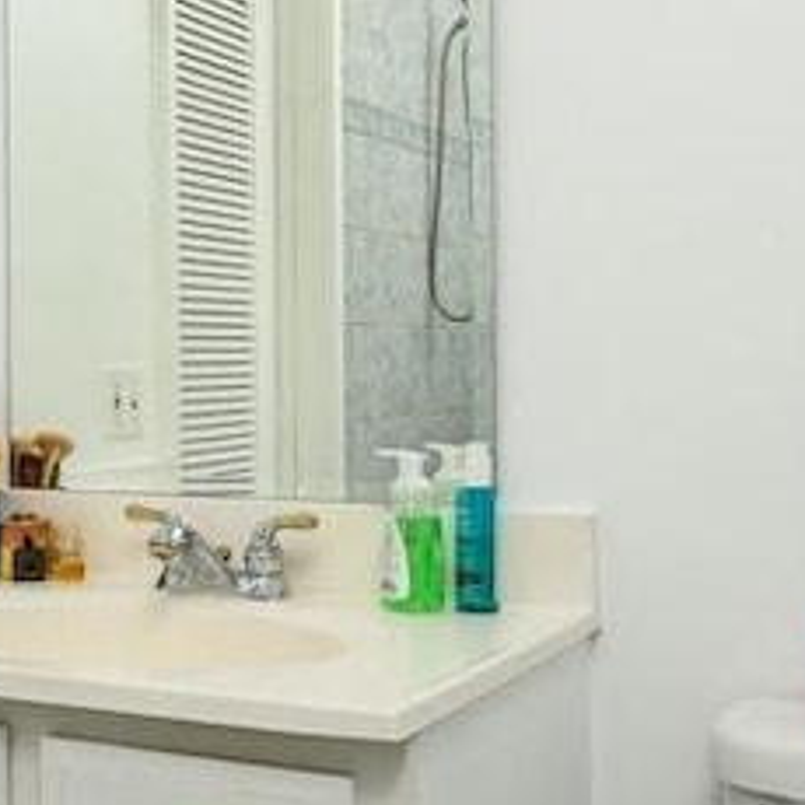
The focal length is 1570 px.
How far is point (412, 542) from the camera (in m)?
1.731
